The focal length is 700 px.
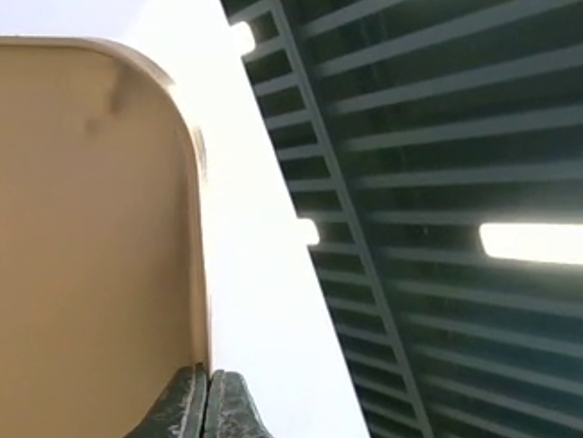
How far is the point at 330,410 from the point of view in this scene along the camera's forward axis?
1.09 meters

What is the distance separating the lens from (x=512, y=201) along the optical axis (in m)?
2.57

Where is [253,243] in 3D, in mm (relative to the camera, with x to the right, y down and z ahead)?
(-55, 36, 1013)

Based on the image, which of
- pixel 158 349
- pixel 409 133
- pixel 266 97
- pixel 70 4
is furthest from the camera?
pixel 266 97

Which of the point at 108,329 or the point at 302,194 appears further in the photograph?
the point at 302,194

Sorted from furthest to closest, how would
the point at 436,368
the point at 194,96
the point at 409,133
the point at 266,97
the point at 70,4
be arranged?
the point at 266,97 → the point at 436,368 → the point at 409,133 → the point at 194,96 → the point at 70,4

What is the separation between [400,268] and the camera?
327.0cm

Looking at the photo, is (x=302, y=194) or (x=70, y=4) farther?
(x=302, y=194)

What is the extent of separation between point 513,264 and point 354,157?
0.90 m

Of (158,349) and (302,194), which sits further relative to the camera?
(302,194)

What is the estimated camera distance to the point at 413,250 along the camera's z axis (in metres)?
3.09

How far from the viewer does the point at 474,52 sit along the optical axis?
96.19 inches

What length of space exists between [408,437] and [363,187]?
1426 mm

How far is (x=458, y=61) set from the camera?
8.281 feet

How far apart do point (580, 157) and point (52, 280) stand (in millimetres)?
2303

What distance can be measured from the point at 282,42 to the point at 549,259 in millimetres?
1489

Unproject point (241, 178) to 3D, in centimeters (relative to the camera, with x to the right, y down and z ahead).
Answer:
(-7.2, -5.5, 100.2)

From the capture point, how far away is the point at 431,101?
2708 mm

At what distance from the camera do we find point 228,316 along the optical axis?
3.231ft

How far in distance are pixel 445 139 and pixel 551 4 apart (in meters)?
0.67

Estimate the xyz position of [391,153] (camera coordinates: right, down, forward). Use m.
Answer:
(0.412, -0.264, 3.017)

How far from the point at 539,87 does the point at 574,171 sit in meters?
0.28

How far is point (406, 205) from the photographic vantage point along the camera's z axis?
3084 mm
